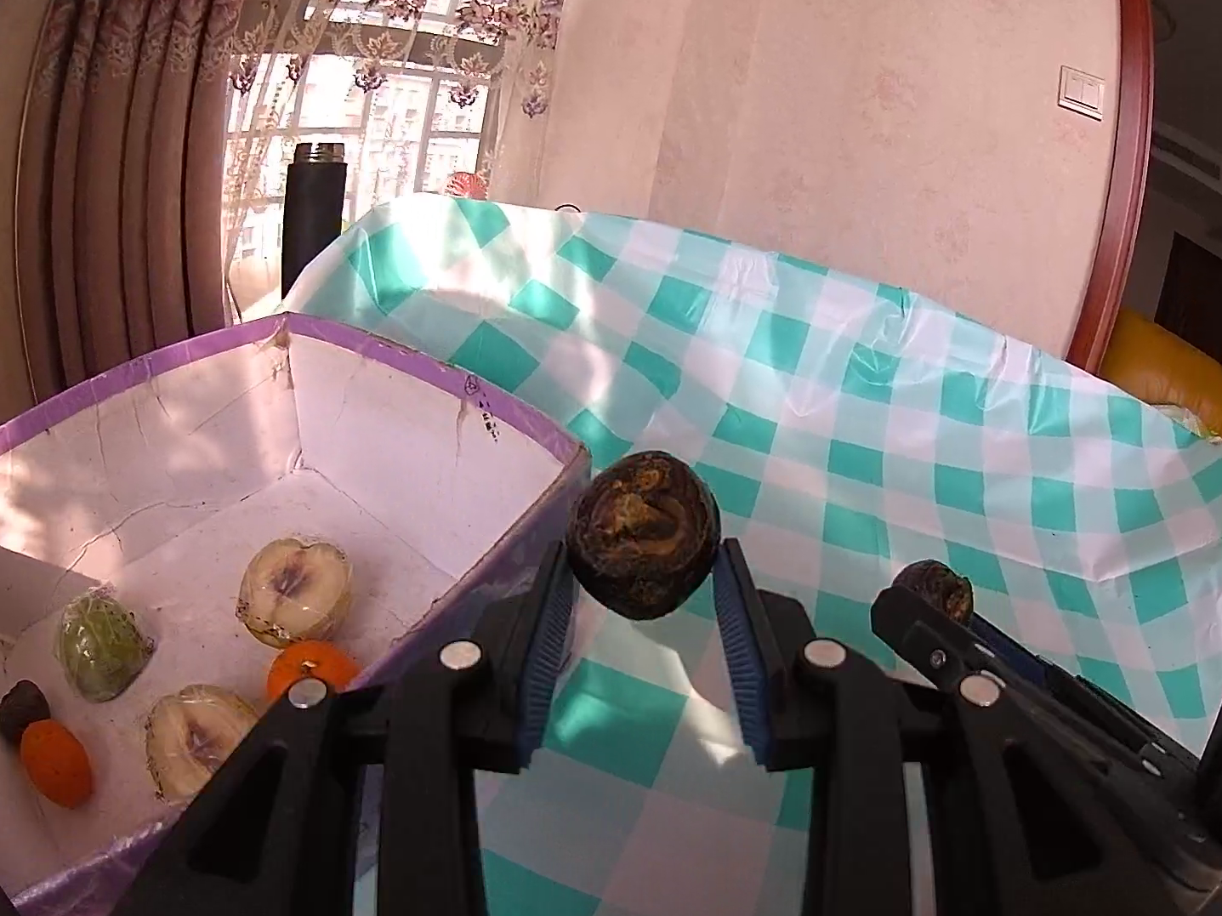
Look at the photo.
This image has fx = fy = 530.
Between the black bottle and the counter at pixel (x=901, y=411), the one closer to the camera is the black bottle.
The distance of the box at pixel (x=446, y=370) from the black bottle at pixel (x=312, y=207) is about 13.1 in.
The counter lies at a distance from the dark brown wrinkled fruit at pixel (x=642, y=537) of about 19.2 in.
